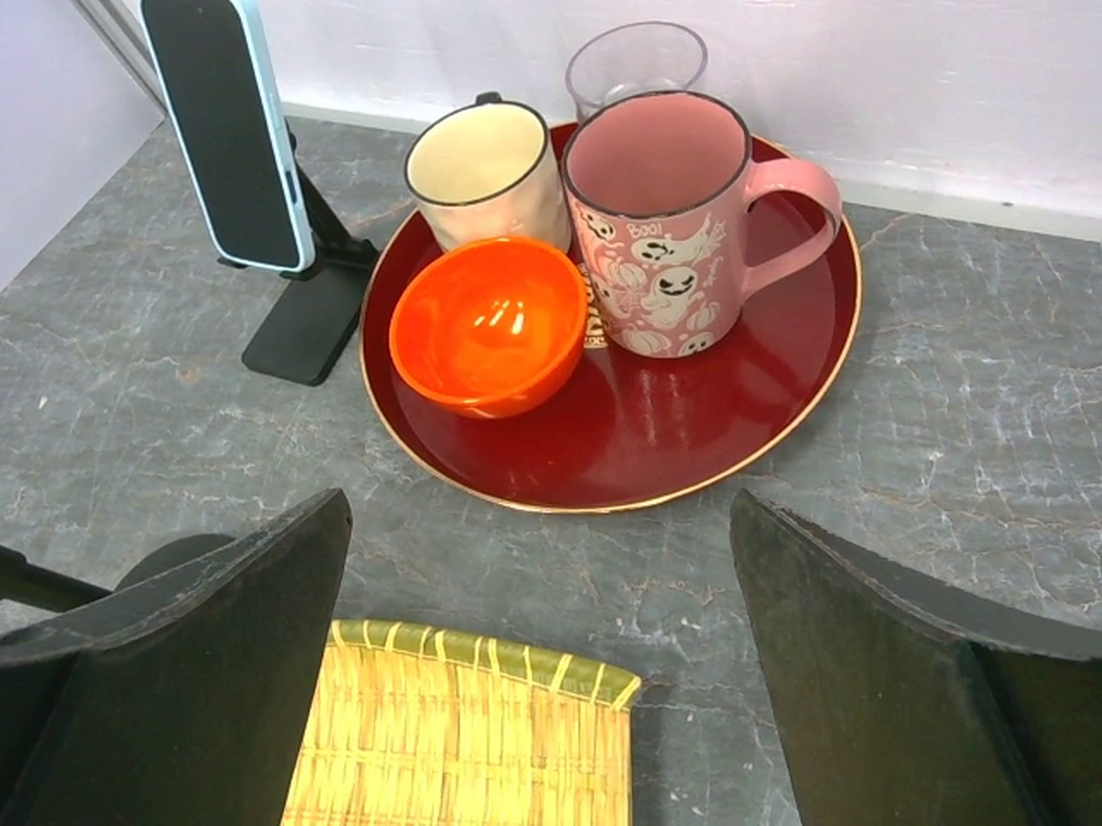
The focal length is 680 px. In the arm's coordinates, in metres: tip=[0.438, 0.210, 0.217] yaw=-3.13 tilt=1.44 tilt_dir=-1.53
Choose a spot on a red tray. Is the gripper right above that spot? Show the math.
Red tray: pixel (641, 431)
Spot straight below the gripper: (624, 670)
Error right in the picture: about 0.017 m
Error up in the picture: about 0.130 m
Picture right, in the arm's axes = (cos(yaw), sin(yaw)) = (cos(-3.13), sin(-3.13)) = (-1.000, -0.012)
Picture up, in the arm's axes = (-sin(yaw), cos(yaw)) = (0.012, -1.000)
Move = error right * picture right + error up * picture up = 0.017 * (-1.000, -0.012) + 0.130 * (0.012, -1.000) = (-0.015, -0.130) m
Target = tip + move = (0.438, 0.210) + (-0.015, -0.130) = (0.423, 0.080) m
Distance to move = sqrt((-0.015)^2 + (-0.130)^2) = 0.131 m
Lined up (within 0.02 m)? 0.131 >= 0.02, so no
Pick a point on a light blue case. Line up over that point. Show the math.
Light blue case: pixel (297, 214)
Spot straight below the gripper: (624, 670)
Error right in the picture: about -0.163 m
Error up in the picture: about 0.245 m
Picture right, in the arm's axes = (cos(yaw), sin(yaw)) = (cos(-3.13), sin(-3.13)) = (-1.000, -0.012)
Picture up, in the arm's axes = (-sin(yaw), cos(yaw)) = (0.012, -1.000)
Move = error right * picture right + error up * picture up = -0.163 * (-1.000, -0.012) + 0.245 * (0.012, -1.000) = (0.166, -0.243) m
Target = tip + move = (0.438, 0.210) + (0.166, -0.243) = (0.604, -0.033) m
Distance to move = sqrt(0.166^2 + (-0.243)^2) = 0.294 m
Already lined up (within 0.02 m)? 0.294 >= 0.02, so no
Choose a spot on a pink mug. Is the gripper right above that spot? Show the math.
Pink mug: pixel (663, 181)
Spot straight below the gripper: (624, 670)
Error right in the picture: about 0.043 m
Error up in the picture: about 0.213 m
Picture right, in the arm's axes = (cos(yaw), sin(yaw)) = (cos(-3.13), sin(-3.13)) = (-1.000, -0.012)
Picture up, in the arm's axes = (-sin(yaw), cos(yaw)) = (0.012, -1.000)
Move = error right * picture right + error up * picture up = 0.043 * (-1.000, -0.012) + 0.213 * (0.012, -1.000) = (-0.040, -0.214) m
Target = tip + move = (0.438, 0.210) + (-0.040, -0.214) = (0.398, -0.004) m
Distance to move = sqrt((-0.040)^2 + (-0.214)^2) = 0.218 m
Lined up (within 0.02 m)? 0.218 >= 0.02, so no
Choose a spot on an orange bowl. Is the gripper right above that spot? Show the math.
Orange bowl: pixel (488, 326)
Spot straight below the gripper: (624, 670)
Error right in the picture: about -0.065 m
Error up in the picture: about 0.194 m
Picture right, in the arm's axes = (cos(yaw), sin(yaw)) = (cos(-3.13), sin(-3.13)) = (-1.000, -0.012)
Picture up, in the arm's axes = (-sin(yaw), cos(yaw)) = (0.012, -1.000)
Move = error right * picture right + error up * picture up = -0.065 * (-1.000, -0.012) + 0.194 * (0.012, -1.000) = (0.067, -0.193) m
Target = tip + move = (0.438, 0.210) + (0.067, -0.193) = (0.505, 0.017) m
Distance to move = sqrt(0.067^2 + (-0.193)^2) = 0.204 m
Lined up (within 0.02 m)? 0.204 >= 0.02, so no
